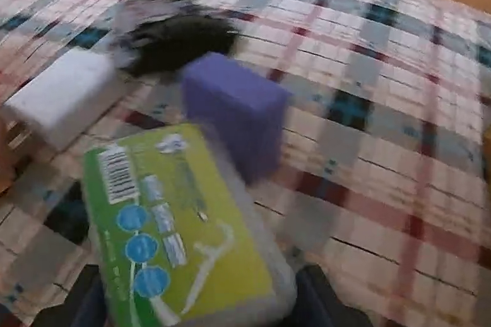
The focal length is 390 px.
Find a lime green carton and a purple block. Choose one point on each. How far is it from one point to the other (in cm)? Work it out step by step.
Lime green carton: pixel (193, 268), depth: about 10.3 cm
Purple block: pixel (224, 95), depth: about 13.2 cm
Difference in the image plane: about 5.4 cm
Depth difference = 13.2 - 10.3 = 2.9 cm
Distance = sqrt(difference in the image plane^2 + depth difference^2) = sqrt(5.4^2 + 2.9^2) = 6.1 cm
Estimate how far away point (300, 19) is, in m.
0.231
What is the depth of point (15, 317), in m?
0.123
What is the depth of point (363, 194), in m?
0.146
